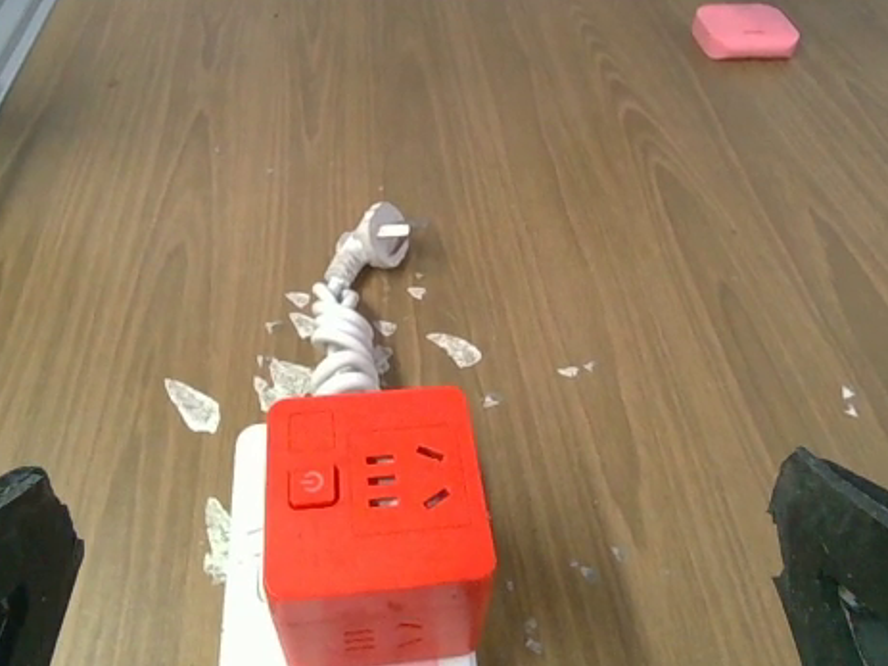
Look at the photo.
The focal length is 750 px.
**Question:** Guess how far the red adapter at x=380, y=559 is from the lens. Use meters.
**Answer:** That's 0.189 m.

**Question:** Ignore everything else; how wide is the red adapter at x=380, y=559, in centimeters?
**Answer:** Close to 5.8 cm.

